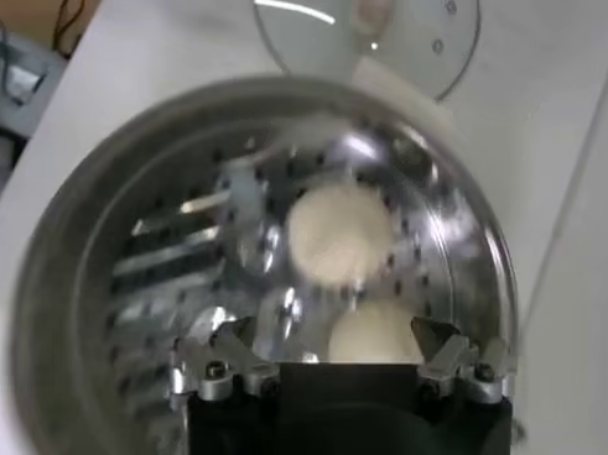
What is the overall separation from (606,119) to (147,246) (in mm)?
586

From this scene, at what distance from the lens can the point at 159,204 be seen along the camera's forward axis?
11.62 inches

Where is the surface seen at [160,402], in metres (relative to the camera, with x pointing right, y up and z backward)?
(-0.102, -0.125, -0.290)

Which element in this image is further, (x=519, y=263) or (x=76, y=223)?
(x=519, y=263)

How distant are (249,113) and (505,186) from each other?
1.240 feet

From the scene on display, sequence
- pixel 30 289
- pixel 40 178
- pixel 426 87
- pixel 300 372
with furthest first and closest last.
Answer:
1. pixel 426 87
2. pixel 40 178
3. pixel 30 289
4. pixel 300 372

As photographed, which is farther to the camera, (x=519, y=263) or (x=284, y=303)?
(x=519, y=263)

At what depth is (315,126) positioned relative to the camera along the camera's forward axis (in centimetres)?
30.0

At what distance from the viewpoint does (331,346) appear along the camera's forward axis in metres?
0.30

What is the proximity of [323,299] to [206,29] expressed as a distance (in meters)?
0.33

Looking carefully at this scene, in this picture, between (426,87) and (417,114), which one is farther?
(426,87)

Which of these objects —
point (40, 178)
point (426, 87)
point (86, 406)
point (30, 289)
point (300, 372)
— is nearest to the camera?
point (300, 372)

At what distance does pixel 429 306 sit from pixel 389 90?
16.6 cm

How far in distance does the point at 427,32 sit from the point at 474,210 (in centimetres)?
32.5

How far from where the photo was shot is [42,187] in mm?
417

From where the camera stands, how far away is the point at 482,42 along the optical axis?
51.0cm

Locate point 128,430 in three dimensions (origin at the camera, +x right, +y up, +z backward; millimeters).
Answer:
(-119, -138, -275)

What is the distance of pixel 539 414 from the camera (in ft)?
1.65

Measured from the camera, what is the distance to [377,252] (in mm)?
318

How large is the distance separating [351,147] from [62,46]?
1122 mm

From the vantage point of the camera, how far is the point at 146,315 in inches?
11.42

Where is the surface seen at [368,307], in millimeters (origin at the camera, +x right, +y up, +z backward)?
(50, -61, -310)

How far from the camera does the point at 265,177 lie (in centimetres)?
31.0
